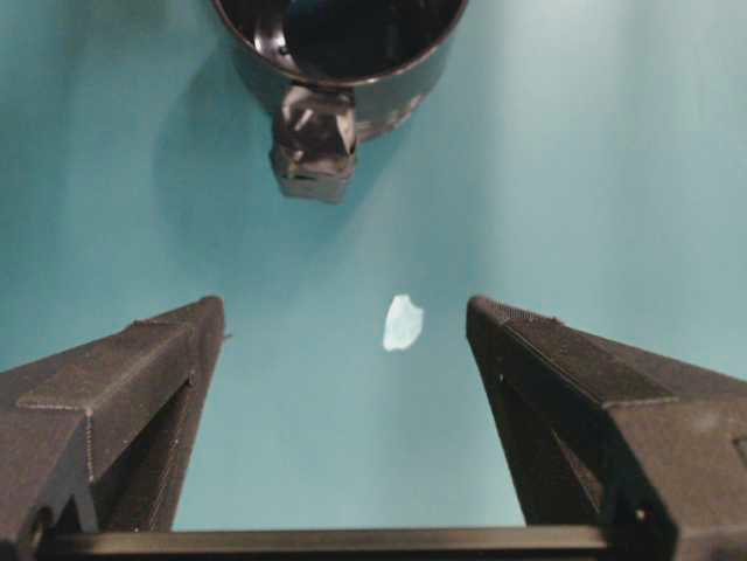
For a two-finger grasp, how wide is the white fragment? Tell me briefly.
13 millimeters
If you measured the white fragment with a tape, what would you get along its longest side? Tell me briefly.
It comes to about 18 millimeters.
